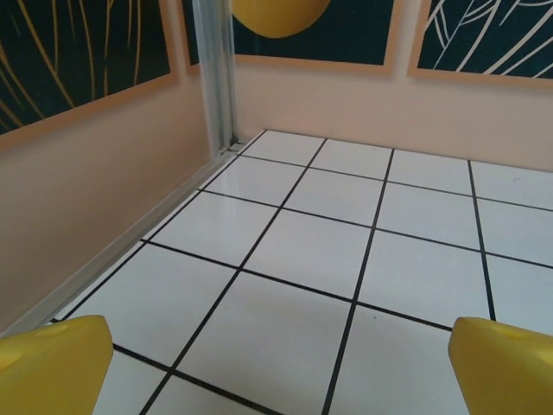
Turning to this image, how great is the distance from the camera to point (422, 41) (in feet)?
1.36

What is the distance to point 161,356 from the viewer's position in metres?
0.23

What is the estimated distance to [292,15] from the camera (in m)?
0.45

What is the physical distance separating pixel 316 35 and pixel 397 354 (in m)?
0.40

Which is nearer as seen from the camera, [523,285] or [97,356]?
[97,356]

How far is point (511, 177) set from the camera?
16.73 inches

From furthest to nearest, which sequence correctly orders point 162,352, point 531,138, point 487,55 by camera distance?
point 531,138 → point 487,55 → point 162,352

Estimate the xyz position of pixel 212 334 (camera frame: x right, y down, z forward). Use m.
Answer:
(-0.045, 0.089, 0.244)

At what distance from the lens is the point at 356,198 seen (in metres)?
0.39

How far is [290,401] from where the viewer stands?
20.5 cm

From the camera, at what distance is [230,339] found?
0.789 feet

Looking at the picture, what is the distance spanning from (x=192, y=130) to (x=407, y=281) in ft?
1.21

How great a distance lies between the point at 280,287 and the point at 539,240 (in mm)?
256

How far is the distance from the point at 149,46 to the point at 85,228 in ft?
0.73

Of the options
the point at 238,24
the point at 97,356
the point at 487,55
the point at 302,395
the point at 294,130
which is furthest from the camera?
the point at 294,130

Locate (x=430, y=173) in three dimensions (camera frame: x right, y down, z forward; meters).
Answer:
(0.199, -0.046, 0.435)

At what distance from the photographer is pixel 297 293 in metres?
0.28

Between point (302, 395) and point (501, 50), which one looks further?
point (501, 50)

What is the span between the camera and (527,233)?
0.33 metres

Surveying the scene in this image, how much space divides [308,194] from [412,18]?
246 millimetres

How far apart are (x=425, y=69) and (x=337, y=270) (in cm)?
29.8

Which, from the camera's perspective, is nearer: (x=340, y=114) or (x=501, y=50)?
(x=501, y=50)

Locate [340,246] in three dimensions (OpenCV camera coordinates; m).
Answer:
(0.062, 0.035, 0.320)
